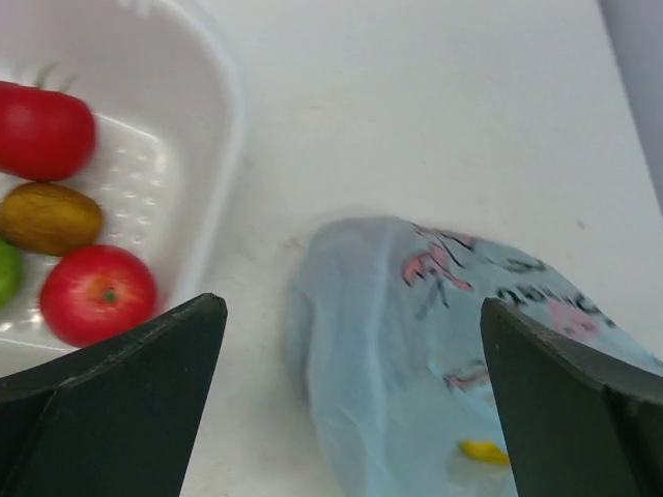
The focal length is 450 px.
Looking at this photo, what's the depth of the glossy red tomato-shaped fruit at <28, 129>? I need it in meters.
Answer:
It's roughly 0.317 m from the lens.
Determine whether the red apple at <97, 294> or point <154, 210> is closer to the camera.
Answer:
The red apple at <97, 294> sits closer.
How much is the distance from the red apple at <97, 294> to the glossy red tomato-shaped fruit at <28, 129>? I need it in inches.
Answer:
It's about 4.8 in.
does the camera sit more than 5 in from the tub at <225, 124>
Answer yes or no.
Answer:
yes
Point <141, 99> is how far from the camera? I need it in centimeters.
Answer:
I'd say 38.1 cm.
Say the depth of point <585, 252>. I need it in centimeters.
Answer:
Around 58.0 cm.
